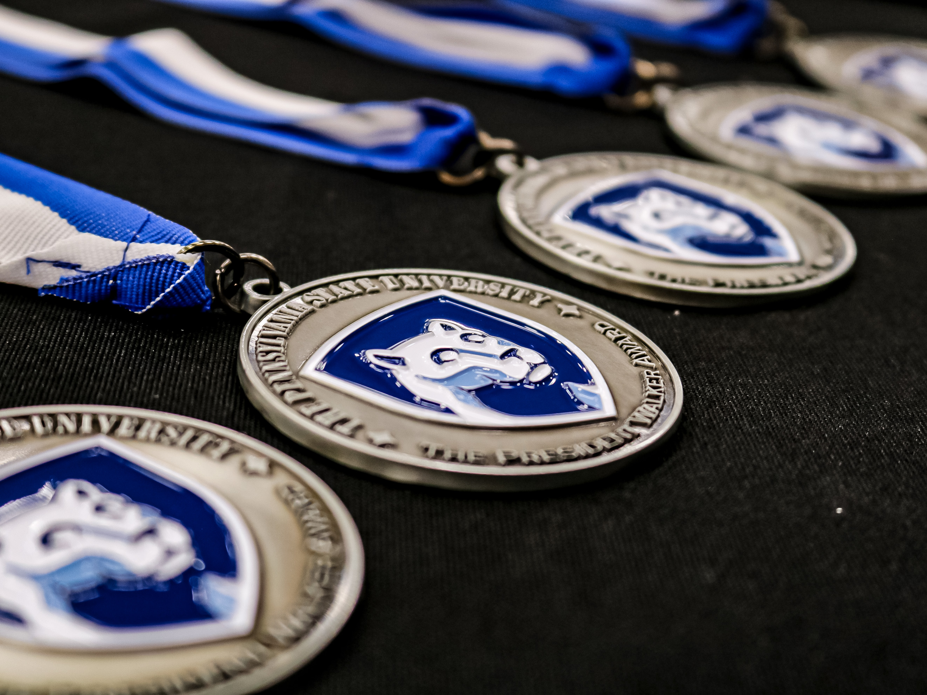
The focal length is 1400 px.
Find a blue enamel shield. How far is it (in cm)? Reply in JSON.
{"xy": [464, 365], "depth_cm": 20.0}
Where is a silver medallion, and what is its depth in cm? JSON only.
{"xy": [457, 381], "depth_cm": 19.7}
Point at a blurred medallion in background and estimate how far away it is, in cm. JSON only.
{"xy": [674, 230], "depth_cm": 24.4}
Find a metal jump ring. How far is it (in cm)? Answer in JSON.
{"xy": [231, 260], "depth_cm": 21.3}
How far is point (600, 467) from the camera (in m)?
0.186
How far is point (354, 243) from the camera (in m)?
0.243
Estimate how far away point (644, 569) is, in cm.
17.9
